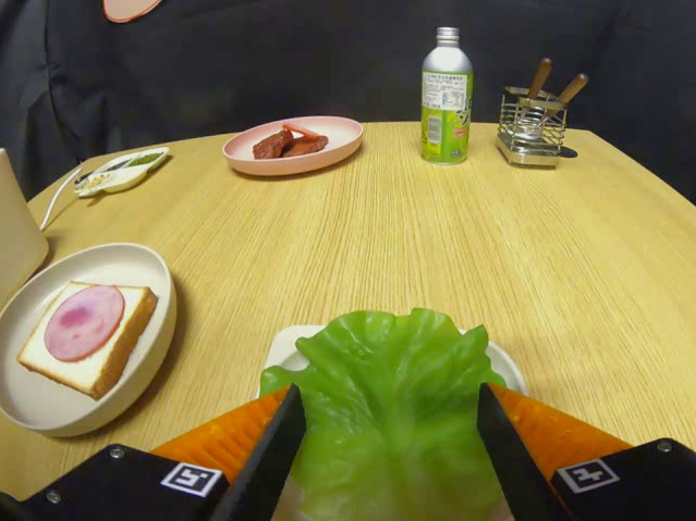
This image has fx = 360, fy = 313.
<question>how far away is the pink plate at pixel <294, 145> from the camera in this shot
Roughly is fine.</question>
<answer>around 19in</answer>
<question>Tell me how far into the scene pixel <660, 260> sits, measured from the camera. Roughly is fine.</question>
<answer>around 9in</answer>
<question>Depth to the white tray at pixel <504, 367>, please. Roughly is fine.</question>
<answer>around 7in</answer>
